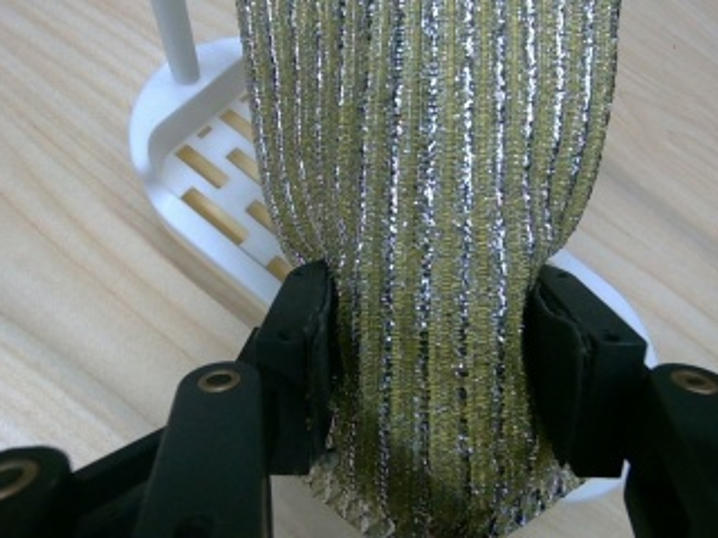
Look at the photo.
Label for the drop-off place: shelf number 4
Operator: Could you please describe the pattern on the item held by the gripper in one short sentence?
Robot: It has shiny silver stripes running lengthwise over a yellow-green ribbed surface.
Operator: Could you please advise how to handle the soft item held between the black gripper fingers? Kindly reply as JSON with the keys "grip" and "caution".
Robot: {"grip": "Squeeze it gently but firmly from both sides so it does not slip", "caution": "It bends and compresses easily, so avoid snagging it on the rack"}
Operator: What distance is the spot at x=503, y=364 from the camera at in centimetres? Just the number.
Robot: 8.1
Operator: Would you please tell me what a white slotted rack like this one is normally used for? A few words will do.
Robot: Holding items while they drain
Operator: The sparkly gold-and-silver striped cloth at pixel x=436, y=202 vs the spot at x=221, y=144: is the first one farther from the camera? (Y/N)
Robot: N
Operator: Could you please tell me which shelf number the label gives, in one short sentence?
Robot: The label gives shelf number 4.
